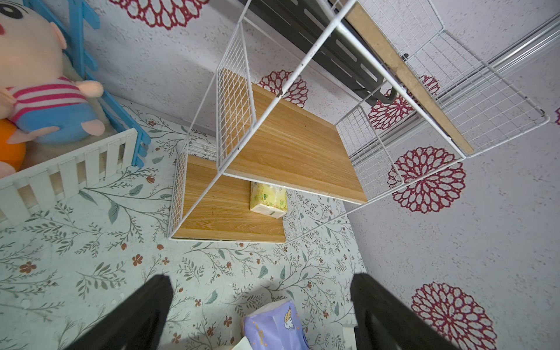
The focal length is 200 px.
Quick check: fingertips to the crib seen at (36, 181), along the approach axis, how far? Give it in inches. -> About 6.1 inches along the axis.
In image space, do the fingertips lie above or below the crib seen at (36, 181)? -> The fingertips appear below the crib seen at (36, 181) in the shot.
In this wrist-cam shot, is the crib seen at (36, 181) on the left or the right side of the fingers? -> Hmm, left.
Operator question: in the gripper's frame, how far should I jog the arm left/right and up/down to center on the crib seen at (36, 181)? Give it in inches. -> It's 11.6 inches left and 1.3 inches down in the gripper's frame.
